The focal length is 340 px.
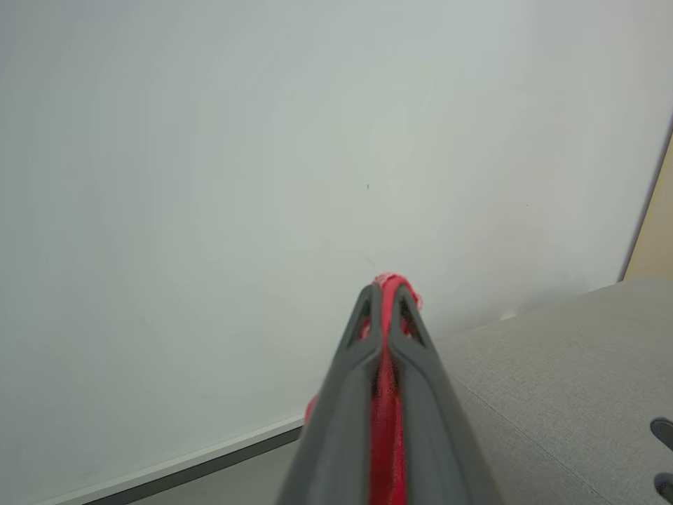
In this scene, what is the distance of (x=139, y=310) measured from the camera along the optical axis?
578 mm

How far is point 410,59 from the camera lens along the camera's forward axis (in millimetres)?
657

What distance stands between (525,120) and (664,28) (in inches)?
28.82

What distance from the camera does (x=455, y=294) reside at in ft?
3.034

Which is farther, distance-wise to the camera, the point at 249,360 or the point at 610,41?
the point at 610,41

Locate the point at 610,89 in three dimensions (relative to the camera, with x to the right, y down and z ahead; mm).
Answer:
(841, -507, 958)

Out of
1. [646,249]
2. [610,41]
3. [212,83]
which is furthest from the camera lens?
[646,249]

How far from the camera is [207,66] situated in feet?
1.724

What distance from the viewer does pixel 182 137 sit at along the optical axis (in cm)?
53.8

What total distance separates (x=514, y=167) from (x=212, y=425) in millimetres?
950

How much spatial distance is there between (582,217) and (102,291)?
136.0 cm

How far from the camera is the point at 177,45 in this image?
0.502 metres

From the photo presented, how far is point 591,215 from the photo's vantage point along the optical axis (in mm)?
1137

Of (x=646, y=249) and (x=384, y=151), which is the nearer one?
(x=384, y=151)

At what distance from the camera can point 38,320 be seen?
0.521m

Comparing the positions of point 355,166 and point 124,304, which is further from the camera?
point 355,166

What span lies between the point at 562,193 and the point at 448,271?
1.642 feet

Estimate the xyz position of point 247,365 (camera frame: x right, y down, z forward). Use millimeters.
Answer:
(-177, 227, 696)

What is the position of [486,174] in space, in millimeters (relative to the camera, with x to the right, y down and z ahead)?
(383, -200, 838)

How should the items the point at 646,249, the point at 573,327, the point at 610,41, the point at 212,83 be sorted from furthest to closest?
the point at 646,249, the point at 610,41, the point at 573,327, the point at 212,83

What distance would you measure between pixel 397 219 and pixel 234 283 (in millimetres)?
367

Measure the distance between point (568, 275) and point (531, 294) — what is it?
229 millimetres

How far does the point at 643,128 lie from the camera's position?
3.693 feet
